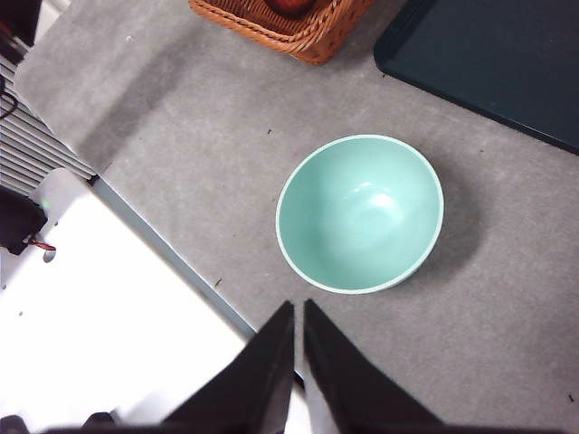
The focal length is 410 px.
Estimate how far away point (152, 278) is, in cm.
40.0
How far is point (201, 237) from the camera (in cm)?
39.5
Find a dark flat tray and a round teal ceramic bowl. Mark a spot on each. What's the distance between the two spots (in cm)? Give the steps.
Dark flat tray: pixel (488, 54), depth ~ 34.8 cm
Round teal ceramic bowl: pixel (360, 212), depth ~ 33.6 cm
Gap in the image plane ~ 17.4 cm
Depth gap = 34.8 - 33.6 = 1.2 cm
Distance = sqrt(gap in the image plane**2 + depth gap**2) = sqrt(17.4**2 + 1.2**2) = 17.4 cm
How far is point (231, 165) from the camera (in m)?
0.413
